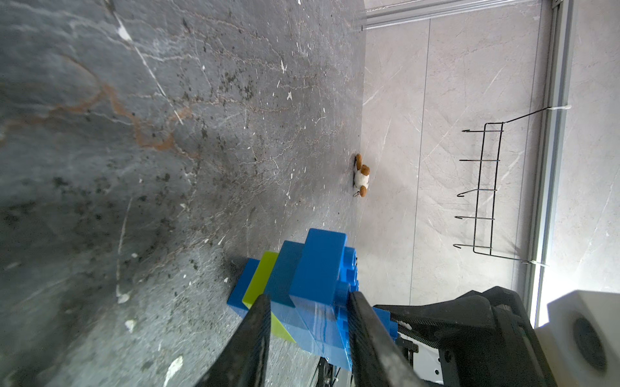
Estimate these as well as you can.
Question: How far are the spot at pixel (451, 26) and the spot at pixel (503, 209) from each other?
1) 963 millimeters
2) 509 millimeters
3) 1821 millimeters
4) 3443 millimeters
Answer: 2

Question: Work out how far the spot at pixel (451, 26) is from the camera's viewpoint.
1) 626 millimeters
2) 1044 millimeters
3) 1740 millimeters
4) 2900 millimeters
Answer: 1

Question: In terms of depth, which comes first from the camera: the spot at pixel (492, 168) or the spot at pixel (120, 114)?
1) the spot at pixel (492, 168)
2) the spot at pixel (120, 114)
Answer: 2

Question: Range to the spot at pixel (503, 209)?
1) 1055 millimeters
2) 603 millimeters
Answer: 2

Question: From the camera, how far is the spot at pixel (465, 56)?
1) 619 millimeters
2) 302 millimeters
Answer: 1

Question: Give the depth of the spot at pixel (335, 316) relative to the camera.
1) 95 millimeters
2) 172 millimeters
Answer: 1

Question: What's the distance from my viewpoint to the spot at pixel (385, 71)?
1) 688 millimeters
2) 337 millimeters
Answer: 1

